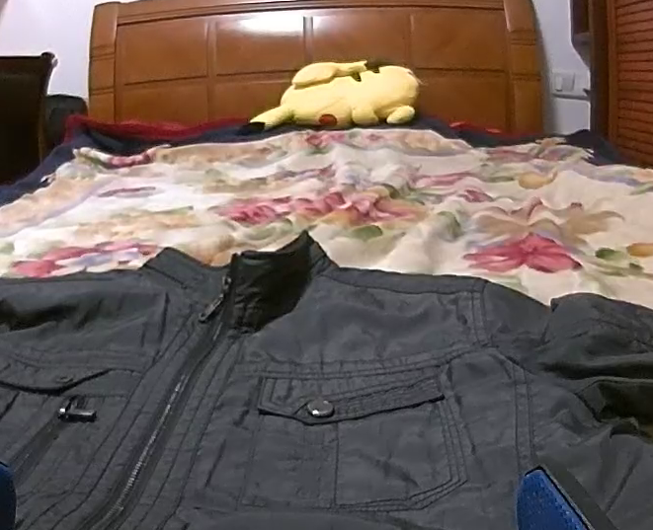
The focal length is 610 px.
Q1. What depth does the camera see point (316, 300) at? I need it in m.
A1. I'd say 0.494 meters.

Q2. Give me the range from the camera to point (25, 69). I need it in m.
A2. The camera is 1.416 meters from point (25, 69).

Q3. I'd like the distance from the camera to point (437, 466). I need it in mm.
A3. Depth: 284 millimeters.

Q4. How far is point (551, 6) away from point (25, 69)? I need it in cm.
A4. I get 167.3 centimeters.

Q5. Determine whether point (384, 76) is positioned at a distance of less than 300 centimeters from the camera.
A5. Yes

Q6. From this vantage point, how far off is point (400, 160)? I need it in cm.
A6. 139.1 centimeters.

